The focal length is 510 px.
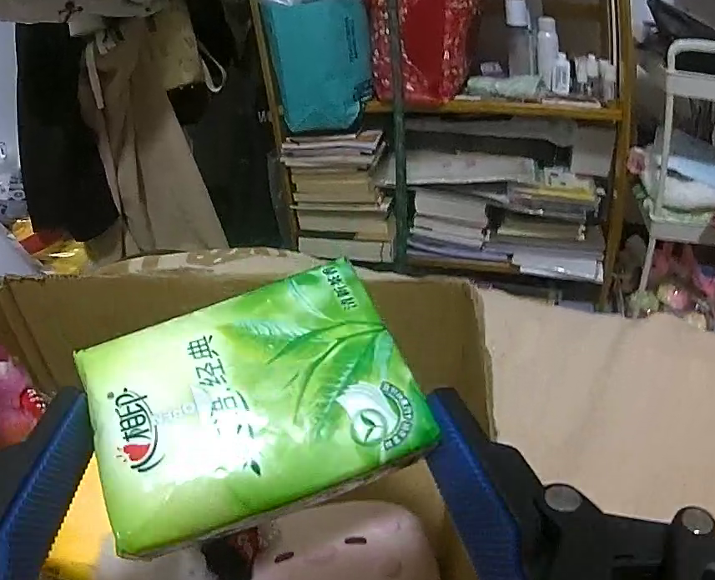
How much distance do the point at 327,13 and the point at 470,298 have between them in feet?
2.459

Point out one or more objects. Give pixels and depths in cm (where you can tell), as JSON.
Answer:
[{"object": "box", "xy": [470, 339]}, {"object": "pale pink plush", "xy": [361, 572], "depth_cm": 15.5}, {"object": "green tissue pack", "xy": [253, 414], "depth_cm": 10.4}]

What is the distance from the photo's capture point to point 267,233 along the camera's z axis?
1140mm

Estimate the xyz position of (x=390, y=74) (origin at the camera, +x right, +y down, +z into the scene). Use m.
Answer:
(0.068, -0.378, 0.859)

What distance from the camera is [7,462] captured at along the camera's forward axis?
7.3 centimetres

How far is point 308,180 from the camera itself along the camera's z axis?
3.319 feet

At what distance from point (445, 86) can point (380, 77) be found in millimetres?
119

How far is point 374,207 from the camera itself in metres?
1.012

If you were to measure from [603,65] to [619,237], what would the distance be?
324mm

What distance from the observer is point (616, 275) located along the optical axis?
971 millimetres

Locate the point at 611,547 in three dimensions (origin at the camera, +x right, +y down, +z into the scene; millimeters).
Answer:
(41, 39, 65)

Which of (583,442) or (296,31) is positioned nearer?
(583,442)

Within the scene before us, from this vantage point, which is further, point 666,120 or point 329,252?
point 329,252

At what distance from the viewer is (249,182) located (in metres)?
1.077

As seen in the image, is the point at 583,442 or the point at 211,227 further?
the point at 211,227

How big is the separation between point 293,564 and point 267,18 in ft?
2.883

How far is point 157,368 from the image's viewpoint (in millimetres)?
108

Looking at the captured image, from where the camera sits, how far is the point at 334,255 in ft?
3.597
